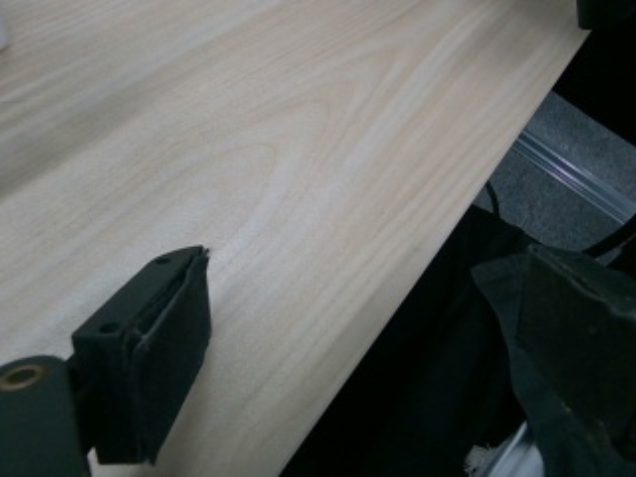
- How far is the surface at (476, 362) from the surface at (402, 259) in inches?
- Approximately 4.2 in.
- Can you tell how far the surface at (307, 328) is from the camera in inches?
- Approximately 4.5 in.
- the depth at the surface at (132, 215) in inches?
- Approximately 4.7 in.
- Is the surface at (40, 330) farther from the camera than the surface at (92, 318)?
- Yes.
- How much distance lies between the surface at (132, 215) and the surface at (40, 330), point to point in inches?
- Approximately 1.4 in.
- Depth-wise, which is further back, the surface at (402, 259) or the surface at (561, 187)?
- The surface at (561, 187).
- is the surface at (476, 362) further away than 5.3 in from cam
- Yes.
